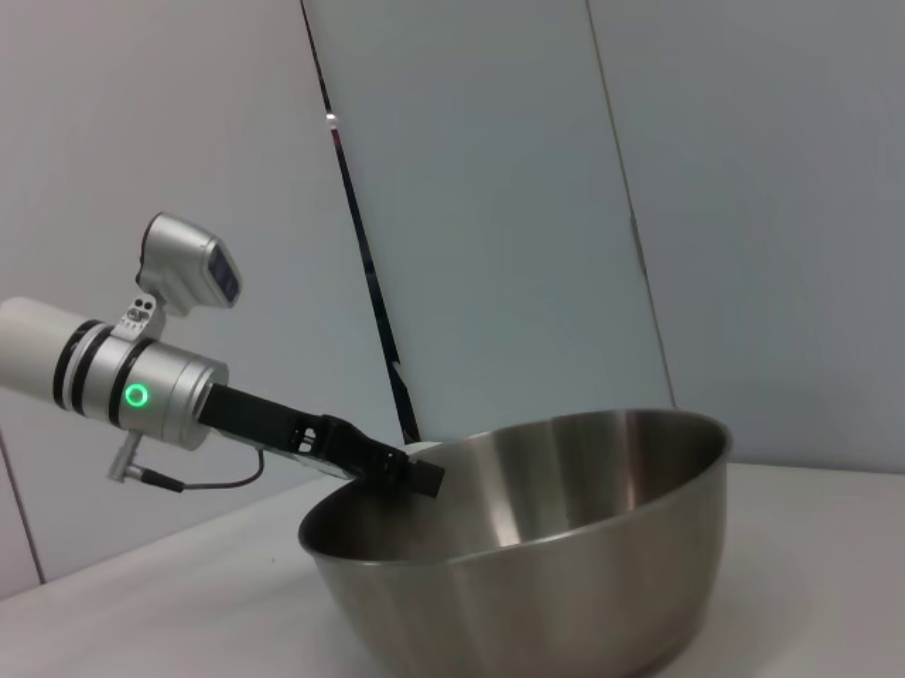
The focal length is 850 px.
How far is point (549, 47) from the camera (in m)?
0.71
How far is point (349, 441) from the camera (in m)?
0.50
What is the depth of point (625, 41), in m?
0.65
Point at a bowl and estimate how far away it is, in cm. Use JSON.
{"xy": [560, 558], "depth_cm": 34.4}
